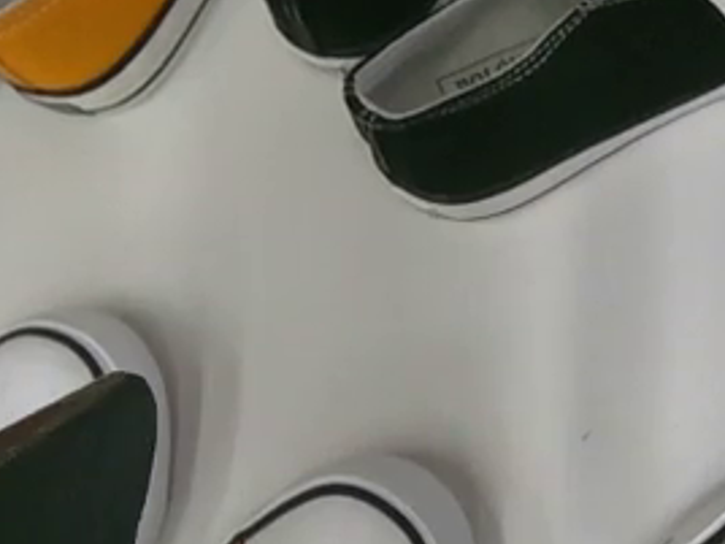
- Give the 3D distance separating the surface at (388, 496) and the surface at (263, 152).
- roughly 141 millimeters
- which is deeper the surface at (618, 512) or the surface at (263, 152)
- the surface at (263, 152)
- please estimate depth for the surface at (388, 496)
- roughly 315 millimeters
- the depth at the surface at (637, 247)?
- roughly 352 millimeters
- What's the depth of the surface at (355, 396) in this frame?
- roughly 367 millimeters
